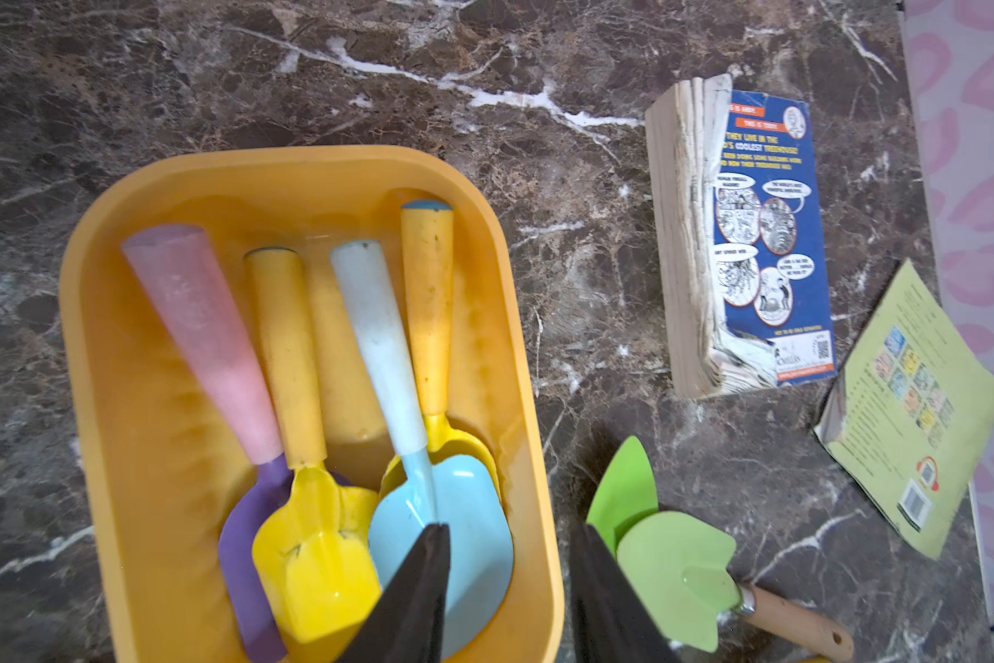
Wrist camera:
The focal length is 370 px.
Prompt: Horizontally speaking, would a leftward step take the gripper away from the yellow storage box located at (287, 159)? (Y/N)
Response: N

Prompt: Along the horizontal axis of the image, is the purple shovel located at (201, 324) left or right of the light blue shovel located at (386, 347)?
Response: left

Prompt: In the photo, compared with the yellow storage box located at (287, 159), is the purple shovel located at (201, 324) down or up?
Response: down

